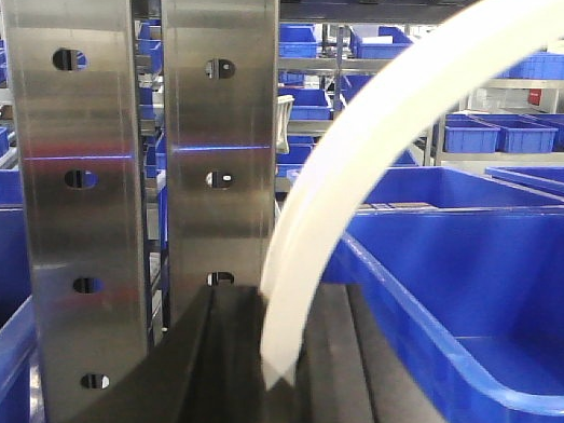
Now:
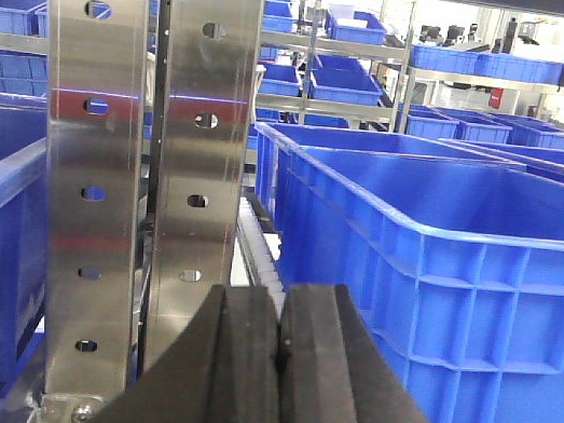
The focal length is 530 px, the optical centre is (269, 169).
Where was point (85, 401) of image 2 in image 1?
out of view
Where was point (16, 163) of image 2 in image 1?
[10, 343]
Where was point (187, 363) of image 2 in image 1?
on the gripper
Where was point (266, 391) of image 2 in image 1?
on the gripper
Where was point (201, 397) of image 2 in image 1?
on the gripper
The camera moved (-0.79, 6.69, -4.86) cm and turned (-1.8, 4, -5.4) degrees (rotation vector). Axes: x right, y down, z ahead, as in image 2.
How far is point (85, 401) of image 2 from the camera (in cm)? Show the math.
Match in image 1: out of view, so can't triangulate
Depth ≈ 31.8 cm
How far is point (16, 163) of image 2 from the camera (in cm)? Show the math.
Match in image 1: (10, 343)
Lens distortion: small
Without the rotation = (10, 343) rotated by (1.8, -4, 5.4) degrees = (-50, 304)
Shift in y = 304 - 163 = 141 px
Pixels from centre = 304 - 169 = 135 px
Depth = (focal length * move down - pixels from centre * move ahead) / shift = (530 * 6.69 - 135 * (-4.86)) / 141 = (3545.7 - (-656.1)) / 141 = 4201.8 / 141 = 29.8 cm
